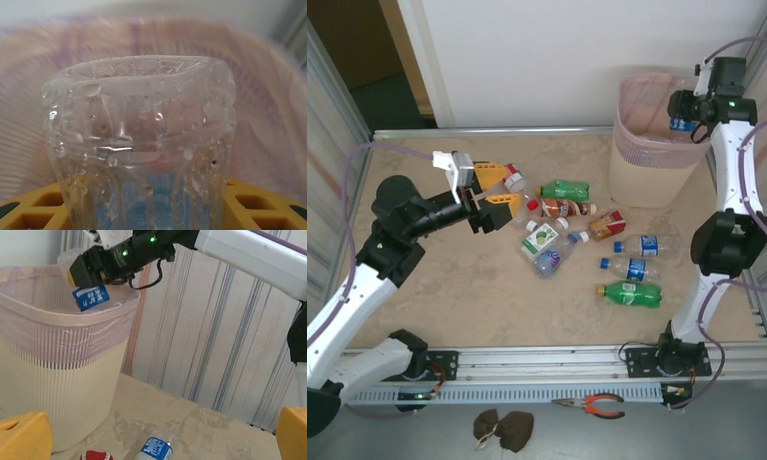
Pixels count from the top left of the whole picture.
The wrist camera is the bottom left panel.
Query: distance left right from fingers to the bin located at (44, 377) in cm?
Result: left: 19.4
Query: Compute the distance along the gripper's forward axis from the finger tips to the bin located at (44, 377). I need it in cm. Leave out the unit.
Result: 31.2
